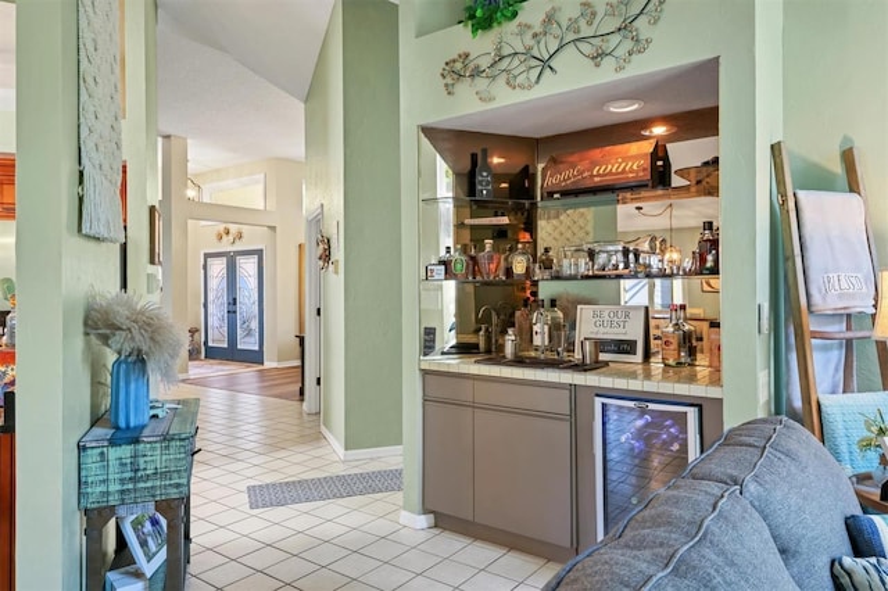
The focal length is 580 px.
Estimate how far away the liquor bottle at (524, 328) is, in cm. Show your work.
Edge pixels: (523, 298), (523, 352)
Real size: about 31.0 cm
Size in the image = 352 - 298 = 54 px
Depth = focal length * real size / size in the image = 580 * 31.0 / 54 = 333.0 cm
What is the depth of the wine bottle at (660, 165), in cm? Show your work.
Edge pixels: (659, 142), (661, 188)
Real size: about 23.1 cm
Size in the image = sqrt((661 - 659)^2 + (188 - 142)^2) = 46 px
Depth = focal length * real size / size in the image = 580 * 23.1 / 46 = 291.3 cm
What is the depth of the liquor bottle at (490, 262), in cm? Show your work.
Edge pixels: (488, 239), (488, 279)
Real size: about 23.4 cm
Size in the image = 279 - 239 = 40 px
Depth = focal length * real size / size in the image = 580 * 23.4 / 40 = 339.3 cm
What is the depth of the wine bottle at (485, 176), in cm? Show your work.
Edge pixels: (484, 148), (484, 199)
Real size: about 29.3 cm
Size in the image = 199 - 148 = 51 px
Depth = focal length * real size / size in the image = 580 * 29.3 / 51 = 333.2 cm
